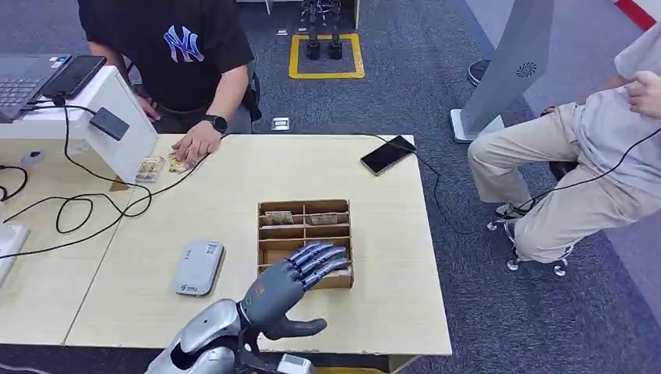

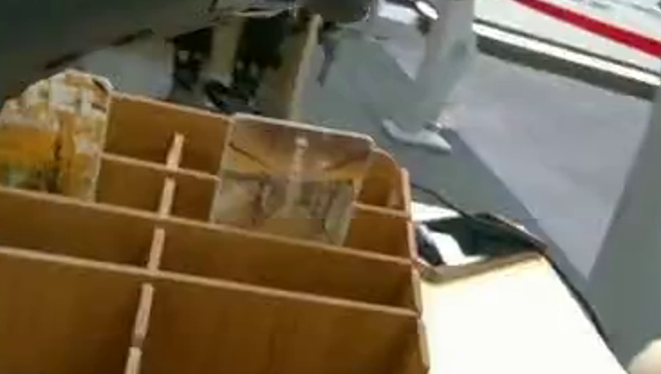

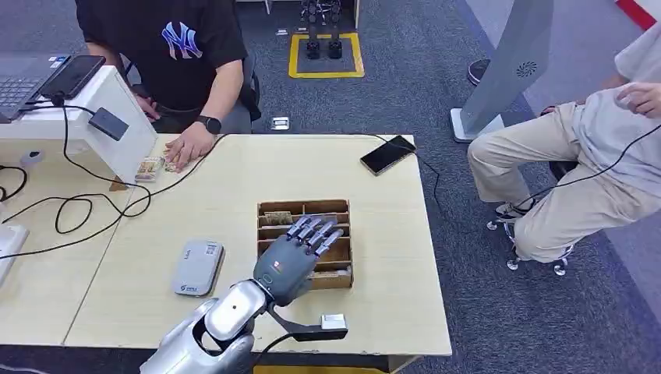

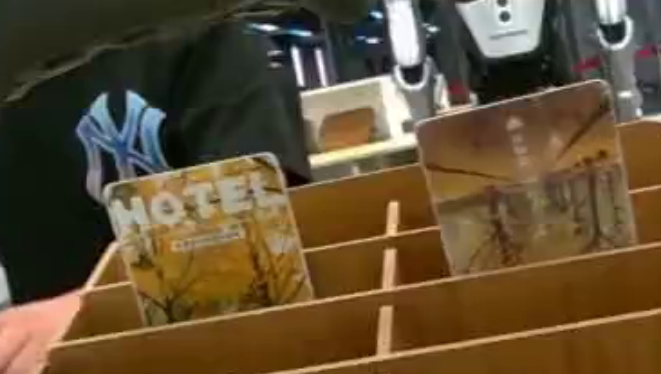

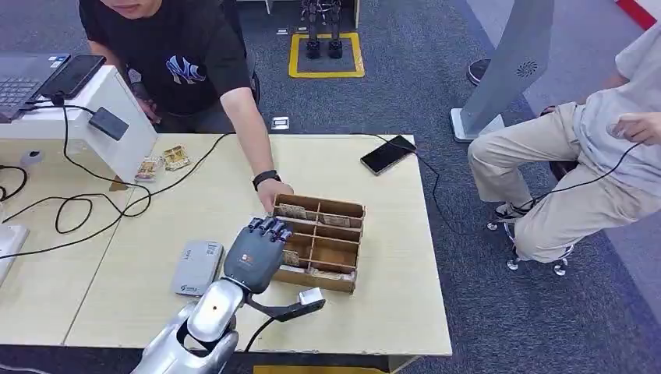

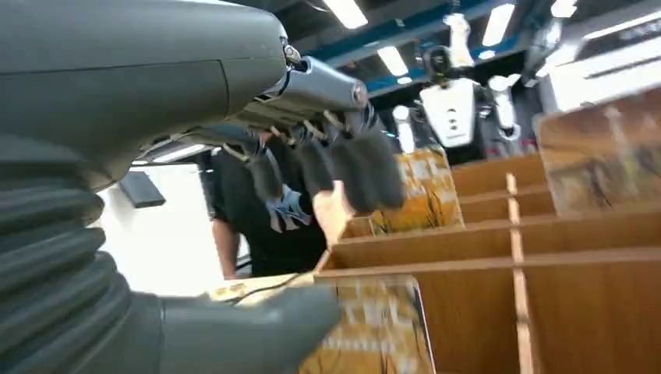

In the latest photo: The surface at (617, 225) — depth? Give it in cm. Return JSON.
{"estimate_cm": 10.8}

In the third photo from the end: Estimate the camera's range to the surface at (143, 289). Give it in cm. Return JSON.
{"estimate_cm": 20.8}

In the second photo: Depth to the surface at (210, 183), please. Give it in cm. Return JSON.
{"estimate_cm": 27.3}

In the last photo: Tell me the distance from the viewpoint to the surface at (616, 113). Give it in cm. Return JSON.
{"estimate_cm": 11.3}

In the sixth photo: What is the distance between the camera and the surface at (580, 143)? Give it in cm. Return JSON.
{"estimate_cm": 11.7}

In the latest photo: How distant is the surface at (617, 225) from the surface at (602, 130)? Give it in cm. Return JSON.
{"estimate_cm": 3.3}

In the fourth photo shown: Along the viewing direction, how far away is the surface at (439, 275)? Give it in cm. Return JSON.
{"estimate_cm": 19.3}

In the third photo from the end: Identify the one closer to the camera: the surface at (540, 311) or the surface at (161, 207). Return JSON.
{"estimate": "surface at (540, 311)"}

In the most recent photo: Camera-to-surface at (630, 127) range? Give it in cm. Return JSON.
{"estimate_cm": 11.2}

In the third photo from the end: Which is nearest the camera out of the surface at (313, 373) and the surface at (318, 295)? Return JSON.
{"estimate": "surface at (313, 373)"}

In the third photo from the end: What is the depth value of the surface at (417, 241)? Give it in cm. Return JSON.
{"estimate_cm": 19.2}

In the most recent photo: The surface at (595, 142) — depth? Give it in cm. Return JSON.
{"estimate_cm": 11.5}

